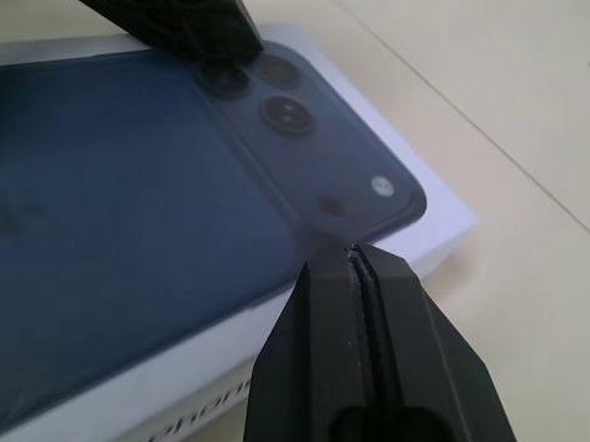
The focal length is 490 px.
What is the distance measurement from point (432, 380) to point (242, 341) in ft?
0.141

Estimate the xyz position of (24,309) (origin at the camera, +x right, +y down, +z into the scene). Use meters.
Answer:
(-0.048, 0.016, 0.086)

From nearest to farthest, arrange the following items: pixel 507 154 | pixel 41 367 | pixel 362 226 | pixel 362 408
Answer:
pixel 362 408, pixel 41 367, pixel 362 226, pixel 507 154

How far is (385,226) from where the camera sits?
0.126 meters

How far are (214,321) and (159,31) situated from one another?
85 millimetres

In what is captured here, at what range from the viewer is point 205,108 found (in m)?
0.131

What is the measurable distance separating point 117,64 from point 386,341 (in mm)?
103

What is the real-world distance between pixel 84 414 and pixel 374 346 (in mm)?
50

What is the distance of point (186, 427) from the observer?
0.309ft

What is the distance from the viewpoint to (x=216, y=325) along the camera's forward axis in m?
0.094

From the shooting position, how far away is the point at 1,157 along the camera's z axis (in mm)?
102

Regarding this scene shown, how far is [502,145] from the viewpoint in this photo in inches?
8.92

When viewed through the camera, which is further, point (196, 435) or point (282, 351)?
point (196, 435)

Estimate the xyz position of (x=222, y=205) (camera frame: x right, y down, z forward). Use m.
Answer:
(-0.017, -0.004, 0.114)

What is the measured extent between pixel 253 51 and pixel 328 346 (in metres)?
0.107

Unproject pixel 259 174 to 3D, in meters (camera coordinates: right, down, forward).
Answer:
(-0.009, -0.012, 0.124)

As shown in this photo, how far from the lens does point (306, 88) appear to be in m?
0.149

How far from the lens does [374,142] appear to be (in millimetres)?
145

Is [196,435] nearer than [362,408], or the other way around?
[362,408]

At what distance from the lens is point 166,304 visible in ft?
0.310

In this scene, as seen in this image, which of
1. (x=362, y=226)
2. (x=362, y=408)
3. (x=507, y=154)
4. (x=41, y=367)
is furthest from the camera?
(x=507, y=154)

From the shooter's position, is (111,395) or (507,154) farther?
(507,154)

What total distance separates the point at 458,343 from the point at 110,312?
0.201ft
